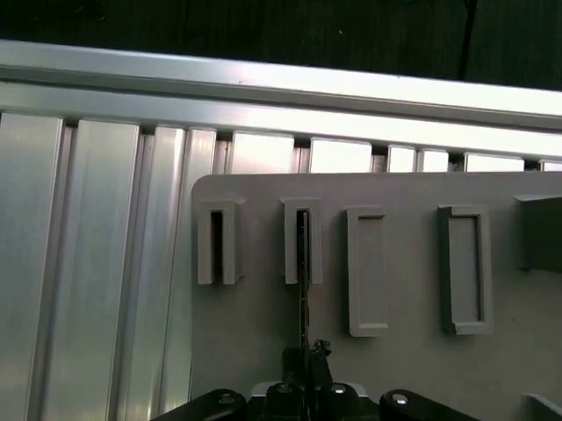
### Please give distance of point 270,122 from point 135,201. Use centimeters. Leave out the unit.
7.9

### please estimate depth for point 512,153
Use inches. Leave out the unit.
7.0

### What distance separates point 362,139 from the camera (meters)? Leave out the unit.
0.177

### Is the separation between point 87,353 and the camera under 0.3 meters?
Yes

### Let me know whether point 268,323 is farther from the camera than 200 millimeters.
No

